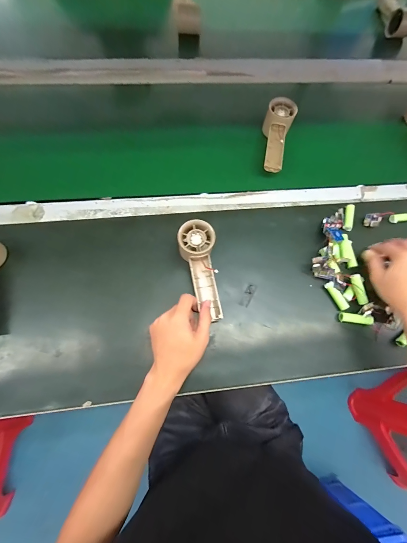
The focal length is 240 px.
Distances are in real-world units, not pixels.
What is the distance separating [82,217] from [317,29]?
1.012m

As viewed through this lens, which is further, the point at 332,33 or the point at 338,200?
the point at 332,33

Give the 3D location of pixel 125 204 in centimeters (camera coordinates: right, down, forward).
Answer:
(-14.5, -12.4, 44.9)

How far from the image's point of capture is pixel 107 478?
30.2 cm

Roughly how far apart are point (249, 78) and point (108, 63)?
0.339 metres

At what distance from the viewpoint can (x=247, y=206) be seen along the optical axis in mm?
467

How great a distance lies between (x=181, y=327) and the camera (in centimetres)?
32.4

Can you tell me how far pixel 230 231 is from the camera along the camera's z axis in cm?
44.8

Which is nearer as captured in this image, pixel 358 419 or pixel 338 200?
pixel 338 200

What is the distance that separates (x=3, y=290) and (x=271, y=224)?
0.475m

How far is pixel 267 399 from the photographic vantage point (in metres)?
0.494

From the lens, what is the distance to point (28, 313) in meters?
0.398

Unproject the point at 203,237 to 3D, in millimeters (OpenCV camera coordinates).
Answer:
(-1, -55, 388)

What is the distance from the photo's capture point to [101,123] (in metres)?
1.111

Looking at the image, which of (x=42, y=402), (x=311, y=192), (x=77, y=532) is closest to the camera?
(x=77, y=532)

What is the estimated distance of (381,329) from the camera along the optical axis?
1.321 feet

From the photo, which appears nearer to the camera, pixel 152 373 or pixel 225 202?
pixel 152 373

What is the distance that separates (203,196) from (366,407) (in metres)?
1.121

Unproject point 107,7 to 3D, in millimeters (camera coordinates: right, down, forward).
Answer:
(-384, -1054, 969)

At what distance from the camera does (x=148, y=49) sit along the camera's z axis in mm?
1128

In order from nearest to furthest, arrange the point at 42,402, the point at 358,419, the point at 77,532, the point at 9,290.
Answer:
the point at 77,532 < the point at 42,402 < the point at 9,290 < the point at 358,419

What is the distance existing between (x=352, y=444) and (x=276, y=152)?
1.192 metres

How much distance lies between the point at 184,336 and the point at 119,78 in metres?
0.601
